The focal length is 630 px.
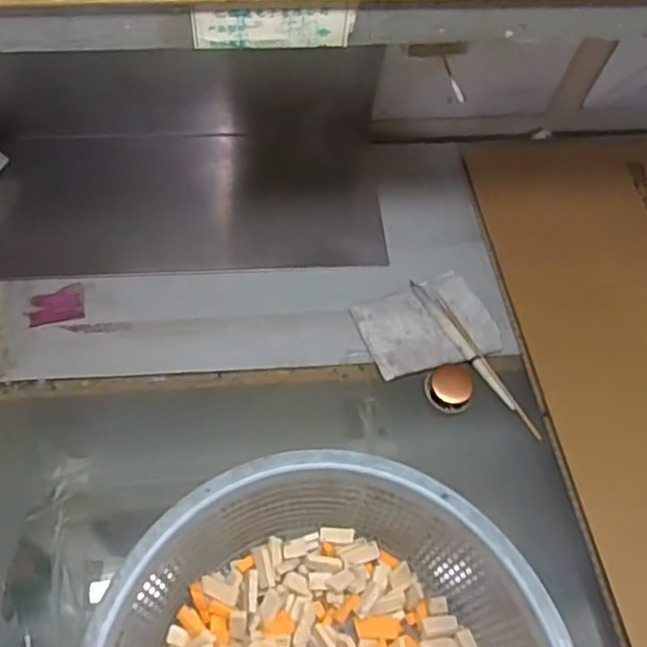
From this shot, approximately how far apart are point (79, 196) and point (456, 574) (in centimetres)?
46.2

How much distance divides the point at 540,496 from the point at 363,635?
16.4 centimetres

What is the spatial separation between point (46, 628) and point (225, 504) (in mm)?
157

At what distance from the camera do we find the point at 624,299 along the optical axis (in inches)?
21.51

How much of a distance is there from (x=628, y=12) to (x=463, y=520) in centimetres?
28.0

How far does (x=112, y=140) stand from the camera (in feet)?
1.93

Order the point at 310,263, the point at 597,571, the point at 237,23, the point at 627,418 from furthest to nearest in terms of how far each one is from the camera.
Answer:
the point at 310,263 → the point at 627,418 → the point at 597,571 → the point at 237,23

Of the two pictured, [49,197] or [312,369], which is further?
[49,197]

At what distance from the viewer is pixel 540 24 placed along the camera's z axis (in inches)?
9.45

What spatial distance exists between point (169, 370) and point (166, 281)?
0.08 metres

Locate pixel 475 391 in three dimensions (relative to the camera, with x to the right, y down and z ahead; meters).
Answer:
(0.119, 0.052, 0.509)

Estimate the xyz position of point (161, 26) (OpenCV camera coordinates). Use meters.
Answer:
(-0.060, -0.110, 0.221)

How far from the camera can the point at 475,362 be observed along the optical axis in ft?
1.70

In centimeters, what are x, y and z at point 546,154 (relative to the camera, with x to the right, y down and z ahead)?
(21.9, -16.8, 61.6)

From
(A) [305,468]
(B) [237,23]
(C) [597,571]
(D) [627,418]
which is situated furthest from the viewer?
(D) [627,418]

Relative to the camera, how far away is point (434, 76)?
59.1cm

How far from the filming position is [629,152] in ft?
2.01

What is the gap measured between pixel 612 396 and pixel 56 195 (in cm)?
52.5

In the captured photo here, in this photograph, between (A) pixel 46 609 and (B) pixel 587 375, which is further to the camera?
(B) pixel 587 375

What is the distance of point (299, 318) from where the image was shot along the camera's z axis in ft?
1.79

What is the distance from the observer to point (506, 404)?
0.51m

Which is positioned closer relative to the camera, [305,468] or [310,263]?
[305,468]

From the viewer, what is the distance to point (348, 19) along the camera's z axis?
228 millimetres
